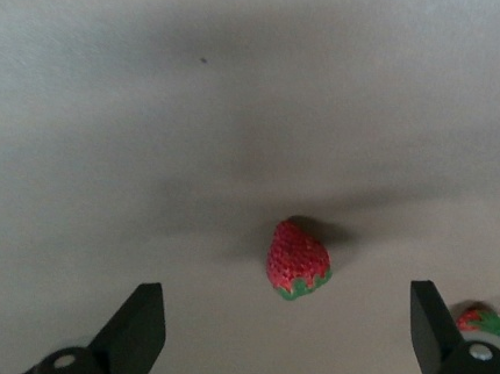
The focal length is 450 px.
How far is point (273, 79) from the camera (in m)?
0.211
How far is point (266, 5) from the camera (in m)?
0.202
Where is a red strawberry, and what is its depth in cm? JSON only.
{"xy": [298, 263], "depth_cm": 21.4}
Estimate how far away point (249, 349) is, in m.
0.256
